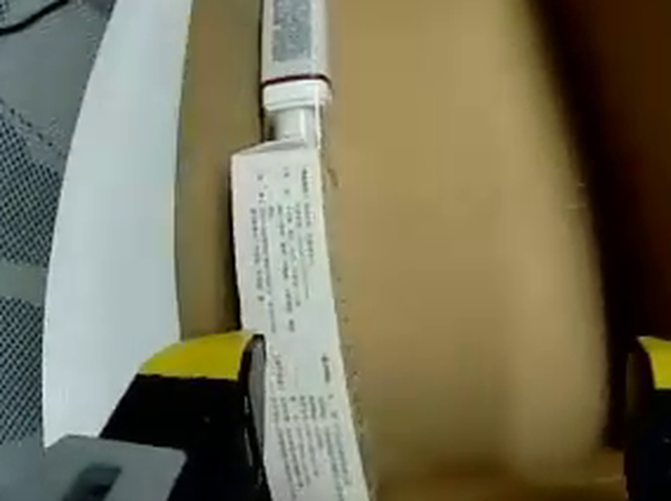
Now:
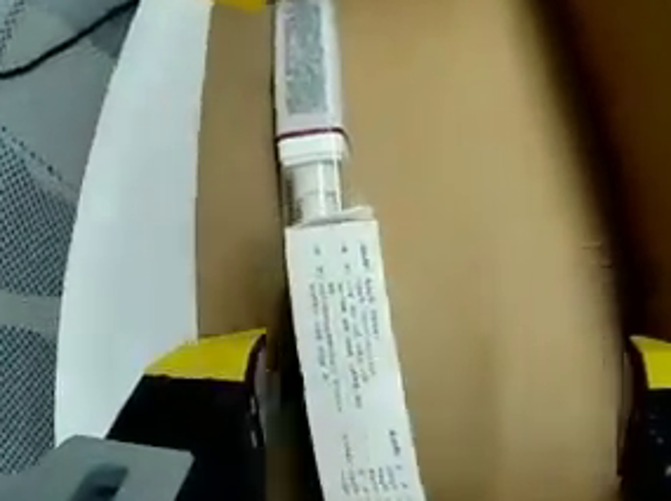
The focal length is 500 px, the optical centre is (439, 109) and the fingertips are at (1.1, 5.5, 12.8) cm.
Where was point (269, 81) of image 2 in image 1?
[257, 26]
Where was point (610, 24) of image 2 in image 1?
out of view
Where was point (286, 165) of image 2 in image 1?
[269, 111]
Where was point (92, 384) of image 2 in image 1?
[82, 350]
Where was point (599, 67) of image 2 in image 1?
[584, 17]
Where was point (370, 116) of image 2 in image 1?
[355, 67]
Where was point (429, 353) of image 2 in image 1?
[407, 302]
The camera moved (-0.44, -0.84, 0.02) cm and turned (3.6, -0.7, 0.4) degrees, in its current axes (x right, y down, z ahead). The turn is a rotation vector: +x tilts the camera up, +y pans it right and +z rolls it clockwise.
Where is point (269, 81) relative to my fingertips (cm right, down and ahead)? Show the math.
Match in image 1: (257, 26)
Lens distortion: too large to triangulate
Depth by eye ~ 20.4 cm
Right of the camera ~ -7.2 cm
Down from the camera ~ -1.2 cm
From the fingertips = (right, down, depth) - fingertips = (-7.2, -1.2, 20.4) - (1.1, 5.5, 12.8) = (-8.3, -6.7, 7.6) cm
Would closing now pinch that exact spot? no
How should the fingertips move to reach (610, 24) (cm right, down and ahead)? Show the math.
Match in image 1: out of view, so can't triangulate
Depth by eye ~ 20.5 cm
Right of the camera ~ 7.4 cm
Down from the camera ~ -3.7 cm
From the fingertips = (right, down, depth) - fingertips = (7.4, -3.7, 20.5) - (1.1, 5.5, 12.8) = (6.3, -9.2, 7.7) cm
Would closing now pinch that exact spot? no
